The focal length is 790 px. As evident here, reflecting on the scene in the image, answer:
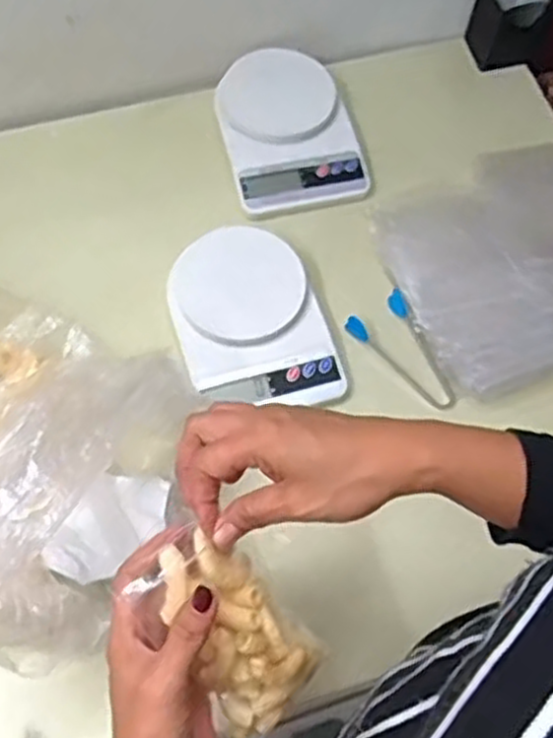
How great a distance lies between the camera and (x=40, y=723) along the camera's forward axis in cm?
56.6

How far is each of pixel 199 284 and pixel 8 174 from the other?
0.260 m

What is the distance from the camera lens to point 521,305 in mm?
685

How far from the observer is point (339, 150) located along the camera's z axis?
2.512 ft

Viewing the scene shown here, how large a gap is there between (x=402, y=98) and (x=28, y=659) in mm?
644

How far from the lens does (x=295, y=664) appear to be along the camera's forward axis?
46.5 cm

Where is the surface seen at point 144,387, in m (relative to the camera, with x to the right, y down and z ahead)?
(-0.090, 0.013, 0.534)

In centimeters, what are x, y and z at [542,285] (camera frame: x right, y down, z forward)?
(23.2, -7.3, 69.5)

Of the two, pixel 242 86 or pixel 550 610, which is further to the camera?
pixel 242 86

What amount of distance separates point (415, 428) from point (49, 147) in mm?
547

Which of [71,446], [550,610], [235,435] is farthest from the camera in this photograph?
[71,446]

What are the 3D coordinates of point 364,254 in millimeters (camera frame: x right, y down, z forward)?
(82, -107, 743)

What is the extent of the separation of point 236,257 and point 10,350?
0.213 meters

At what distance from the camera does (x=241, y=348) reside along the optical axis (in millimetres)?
682

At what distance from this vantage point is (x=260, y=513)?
0.427 meters

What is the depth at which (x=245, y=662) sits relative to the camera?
0.448 meters

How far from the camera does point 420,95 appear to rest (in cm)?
83.0

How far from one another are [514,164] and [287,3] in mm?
278

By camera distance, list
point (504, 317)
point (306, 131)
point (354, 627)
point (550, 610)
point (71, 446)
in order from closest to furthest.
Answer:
1. point (550, 610)
2. point (71, 446)
3. point (354, 627)
4. point (504, 317)
5. point (306, 131)

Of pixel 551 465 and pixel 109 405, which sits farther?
pixel 109 405

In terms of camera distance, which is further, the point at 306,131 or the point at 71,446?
the point at 306,131

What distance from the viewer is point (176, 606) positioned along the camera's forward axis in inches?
17.21

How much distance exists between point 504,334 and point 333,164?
0.235m
